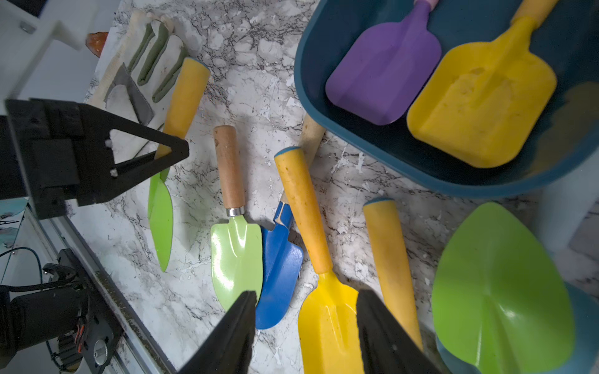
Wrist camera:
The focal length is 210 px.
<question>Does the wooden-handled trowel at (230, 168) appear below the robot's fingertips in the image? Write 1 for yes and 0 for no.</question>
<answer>0.</answer>
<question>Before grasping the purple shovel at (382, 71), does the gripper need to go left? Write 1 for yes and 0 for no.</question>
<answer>0</answer>
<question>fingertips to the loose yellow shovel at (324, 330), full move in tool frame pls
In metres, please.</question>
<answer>The gripper should go 0.020 m to the right, 0.100 m down and 0.049 m forward.</answer>
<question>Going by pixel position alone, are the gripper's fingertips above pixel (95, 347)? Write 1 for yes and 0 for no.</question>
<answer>1.</answer>
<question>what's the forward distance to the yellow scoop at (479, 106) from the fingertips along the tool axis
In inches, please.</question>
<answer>3.8 in.</answer>
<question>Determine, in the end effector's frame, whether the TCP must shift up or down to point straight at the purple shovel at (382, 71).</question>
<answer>For pointing at the purple shovel at (382, 71), the required vertical shift in the gripper frame is up.</answer>
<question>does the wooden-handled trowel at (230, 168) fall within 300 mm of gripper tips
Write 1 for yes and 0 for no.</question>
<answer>1</answer>
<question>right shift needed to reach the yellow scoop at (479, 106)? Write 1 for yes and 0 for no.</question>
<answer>1</answer>
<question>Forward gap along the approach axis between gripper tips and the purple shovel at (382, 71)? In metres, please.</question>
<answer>0.141 m ahead.</answer>
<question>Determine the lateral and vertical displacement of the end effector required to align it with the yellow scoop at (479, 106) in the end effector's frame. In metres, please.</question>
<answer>Aligning the claw with the yellow scoop at (479, 106) in the tool frame takes 0.127 m to the right and 0.068 m up.</answer>
